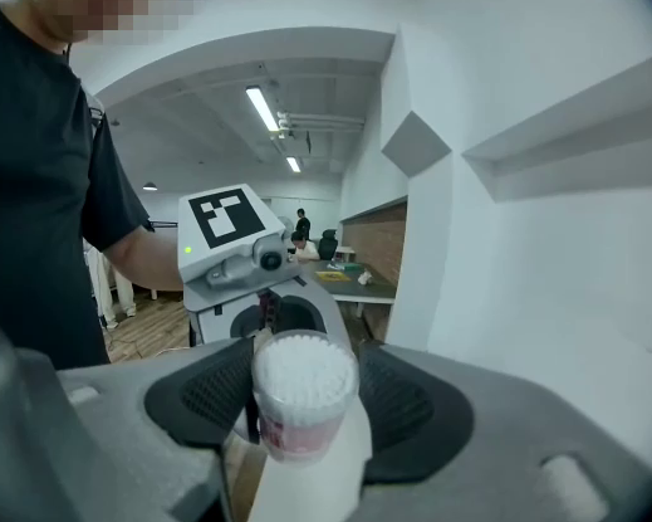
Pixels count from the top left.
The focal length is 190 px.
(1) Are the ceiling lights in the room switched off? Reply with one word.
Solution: No
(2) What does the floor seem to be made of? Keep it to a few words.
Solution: Wood or wood-look planks
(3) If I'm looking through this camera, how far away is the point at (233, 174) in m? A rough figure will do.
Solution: 5.2
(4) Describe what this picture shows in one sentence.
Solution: A gripper holds a clear round container of white cotton swabs, with a person in a dark shirt holding another device with a black-and-white marker on it in a white-walled room.
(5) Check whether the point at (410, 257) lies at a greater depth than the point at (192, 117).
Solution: nope
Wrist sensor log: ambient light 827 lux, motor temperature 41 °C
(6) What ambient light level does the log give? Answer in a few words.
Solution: 827 lux
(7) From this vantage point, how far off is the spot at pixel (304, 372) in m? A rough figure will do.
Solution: 0.1
